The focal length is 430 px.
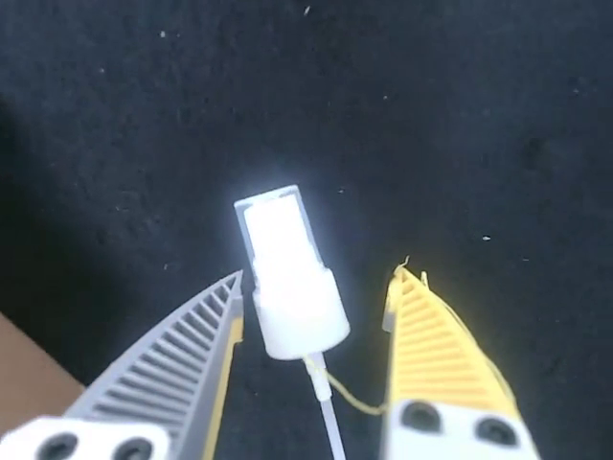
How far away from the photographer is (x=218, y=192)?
13.5cm

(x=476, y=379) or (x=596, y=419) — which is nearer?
(x=476, y=379)

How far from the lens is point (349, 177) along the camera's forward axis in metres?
0.139

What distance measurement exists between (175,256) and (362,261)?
0.060 metres

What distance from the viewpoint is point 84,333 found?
137 mm

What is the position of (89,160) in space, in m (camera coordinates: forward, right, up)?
(0.131, -0.061, 0.019)

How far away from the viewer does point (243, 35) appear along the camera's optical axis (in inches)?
5.14

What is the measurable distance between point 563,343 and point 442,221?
61 millimetres

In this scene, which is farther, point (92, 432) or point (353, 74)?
point (353, 74)

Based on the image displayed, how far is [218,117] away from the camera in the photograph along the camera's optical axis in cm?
13.2

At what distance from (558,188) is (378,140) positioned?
0.206 feet

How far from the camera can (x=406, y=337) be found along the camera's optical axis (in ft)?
0.338

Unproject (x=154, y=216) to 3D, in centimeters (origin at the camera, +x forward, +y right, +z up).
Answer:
(13.3, -4.3, 0.3)

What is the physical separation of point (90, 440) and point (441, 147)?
0.402 feet

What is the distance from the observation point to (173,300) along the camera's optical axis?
138 millimetres

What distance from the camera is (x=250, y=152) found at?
13.4 centimetres
